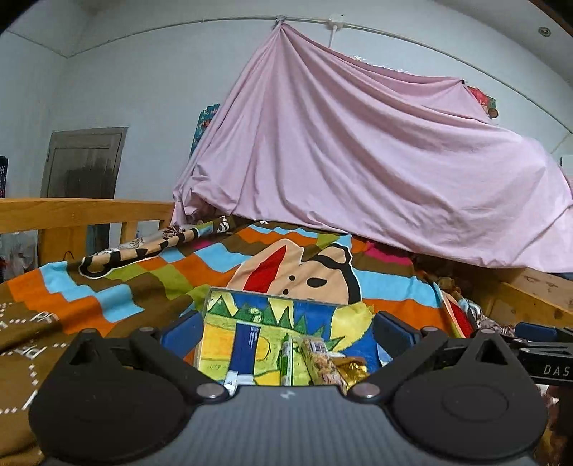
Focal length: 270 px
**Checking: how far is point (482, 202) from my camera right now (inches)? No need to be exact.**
Approx. 25 in

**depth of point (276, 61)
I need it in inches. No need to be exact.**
Approx. 38 in

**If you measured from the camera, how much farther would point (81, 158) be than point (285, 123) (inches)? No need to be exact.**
Approx. 12 in

